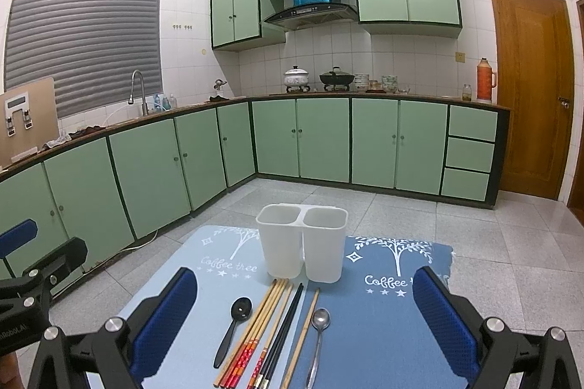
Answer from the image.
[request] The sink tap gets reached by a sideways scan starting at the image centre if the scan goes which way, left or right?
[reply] left
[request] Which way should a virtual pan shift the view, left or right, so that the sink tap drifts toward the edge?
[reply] right
